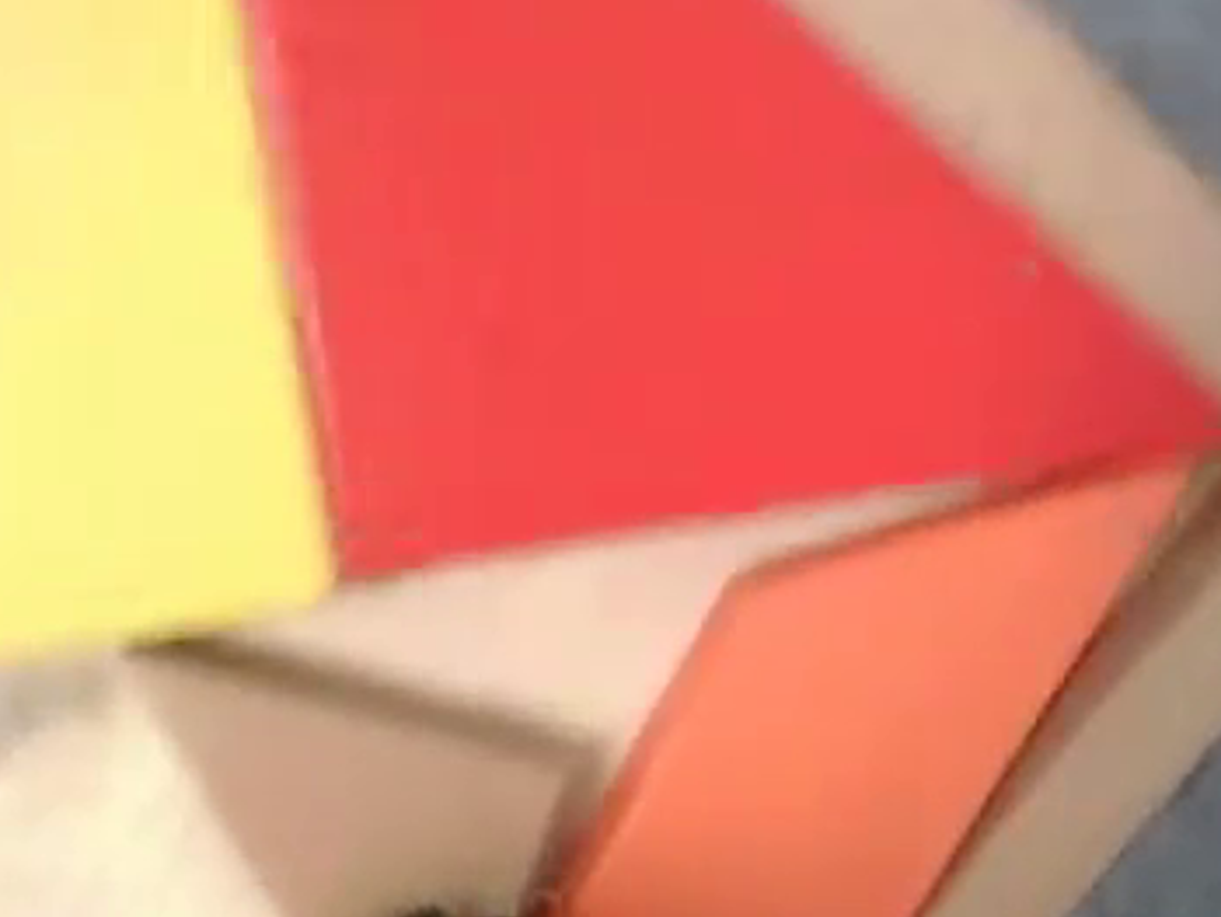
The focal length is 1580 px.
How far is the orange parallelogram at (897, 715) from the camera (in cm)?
13.7
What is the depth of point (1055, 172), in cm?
11.8
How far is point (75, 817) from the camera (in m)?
0.13
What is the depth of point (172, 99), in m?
0.11
